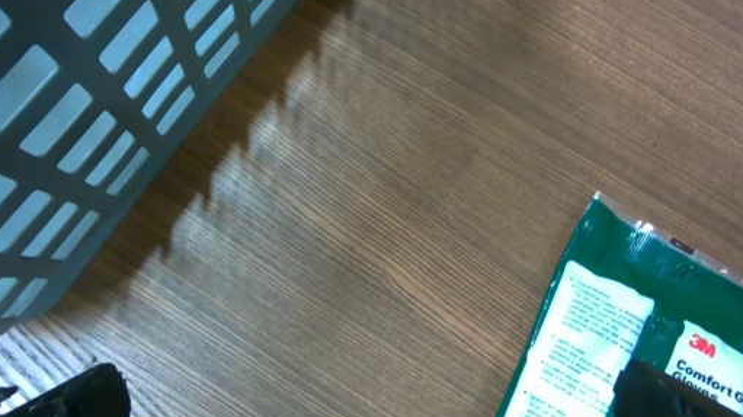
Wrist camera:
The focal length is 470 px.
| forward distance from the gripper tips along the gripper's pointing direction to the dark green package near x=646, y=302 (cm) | 14.9 |
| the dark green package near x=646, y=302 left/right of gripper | right |
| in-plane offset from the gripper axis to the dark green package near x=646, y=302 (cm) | right 15.4 and down 8.6 |
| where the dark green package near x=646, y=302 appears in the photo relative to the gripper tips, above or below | above |
